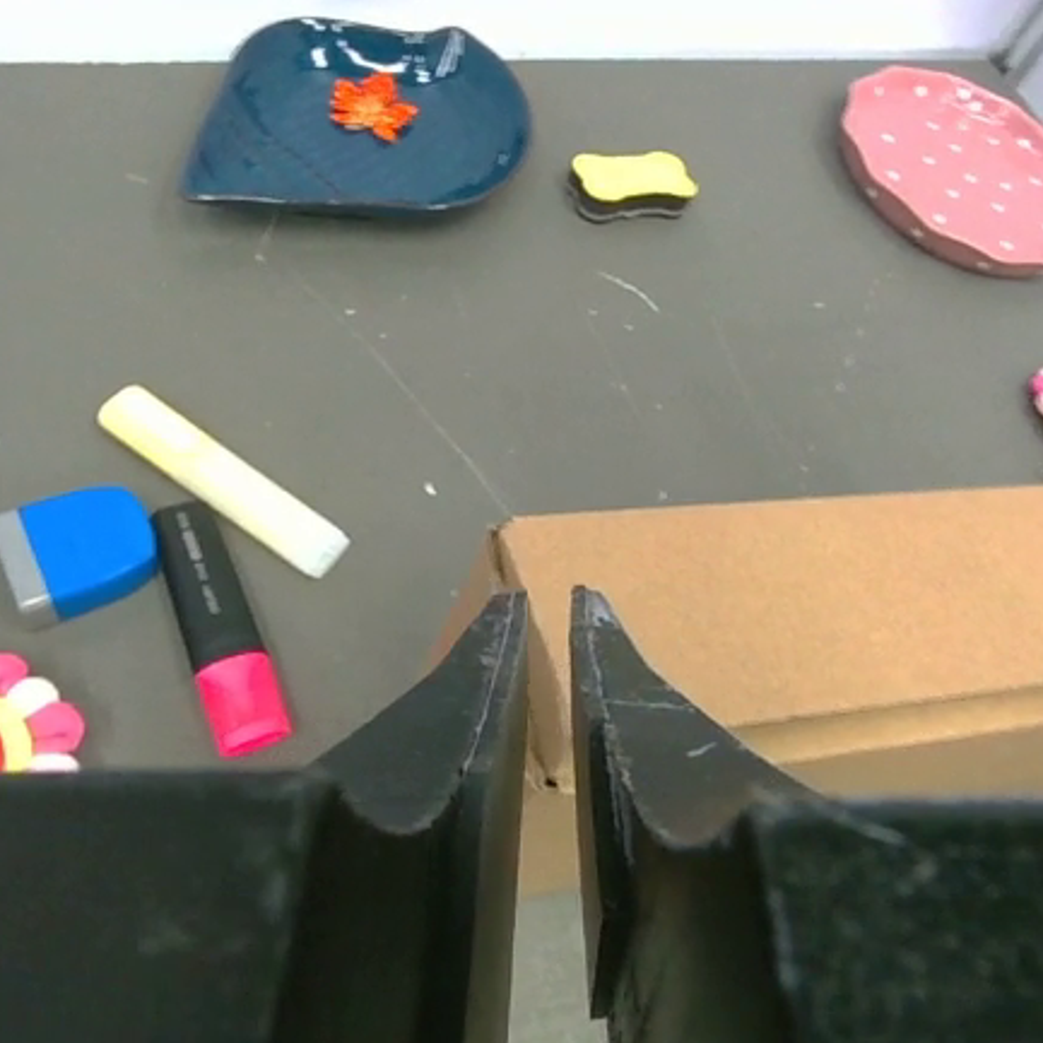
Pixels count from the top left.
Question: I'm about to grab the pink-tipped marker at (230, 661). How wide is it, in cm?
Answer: 2.6 cm

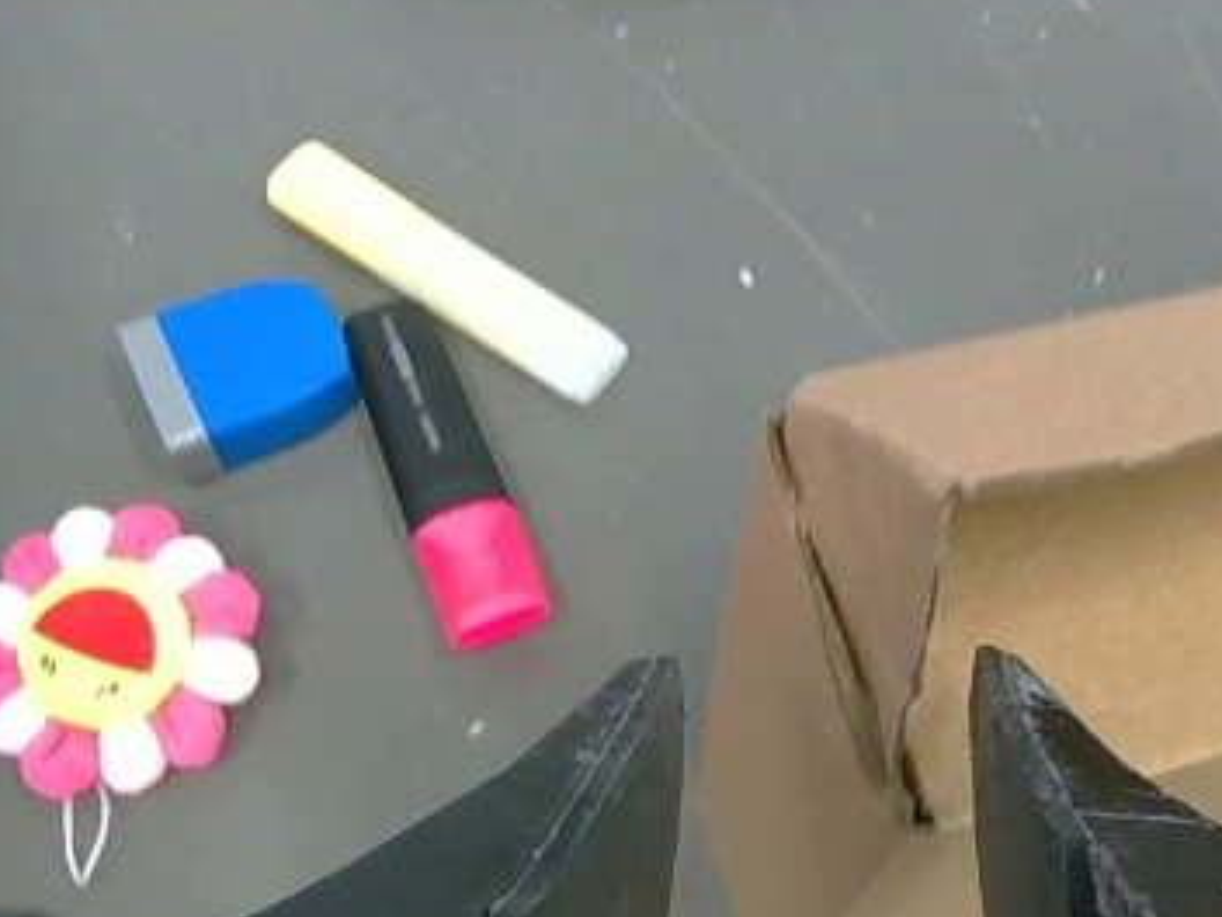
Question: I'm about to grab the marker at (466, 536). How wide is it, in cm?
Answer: 2.7 cm

